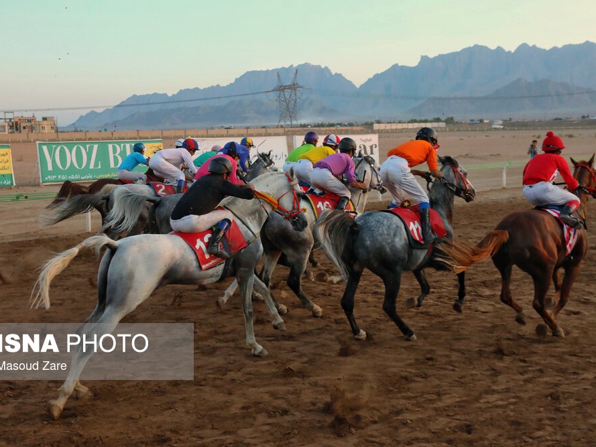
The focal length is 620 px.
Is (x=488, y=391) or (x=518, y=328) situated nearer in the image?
(x=488, y=391)

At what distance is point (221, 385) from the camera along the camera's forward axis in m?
6.84

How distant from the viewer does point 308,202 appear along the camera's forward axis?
10079 mm

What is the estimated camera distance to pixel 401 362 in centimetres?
744

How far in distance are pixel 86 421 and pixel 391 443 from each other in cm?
288

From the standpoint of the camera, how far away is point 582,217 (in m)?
8.93

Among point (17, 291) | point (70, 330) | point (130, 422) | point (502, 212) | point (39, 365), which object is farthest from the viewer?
point (502, 212)

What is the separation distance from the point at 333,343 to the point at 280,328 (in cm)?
83

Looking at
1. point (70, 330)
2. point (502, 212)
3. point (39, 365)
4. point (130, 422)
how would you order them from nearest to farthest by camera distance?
point (130, 422), point (39, 365), point (70, 330), point (502, 212)

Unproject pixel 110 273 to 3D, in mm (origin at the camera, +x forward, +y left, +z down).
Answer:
(6374, 1923, 515)

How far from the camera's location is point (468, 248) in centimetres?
816

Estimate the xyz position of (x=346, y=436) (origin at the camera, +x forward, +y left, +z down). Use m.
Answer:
(5.55, -0.44, 1.90)

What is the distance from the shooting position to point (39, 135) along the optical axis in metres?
66.4

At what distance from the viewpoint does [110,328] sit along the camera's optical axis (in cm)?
627

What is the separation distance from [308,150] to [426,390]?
6.53 meters

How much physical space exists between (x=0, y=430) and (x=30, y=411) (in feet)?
1.40

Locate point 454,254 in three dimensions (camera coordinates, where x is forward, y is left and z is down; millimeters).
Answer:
(8104, -2038, 409)

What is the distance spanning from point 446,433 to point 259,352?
283 centimetres

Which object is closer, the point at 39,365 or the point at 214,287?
the point at 39,365

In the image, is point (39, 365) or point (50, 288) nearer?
point (39, 365)

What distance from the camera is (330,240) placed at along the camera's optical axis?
8260 millimetres

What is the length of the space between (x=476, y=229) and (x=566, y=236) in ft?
24.3

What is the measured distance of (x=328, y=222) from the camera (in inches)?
321
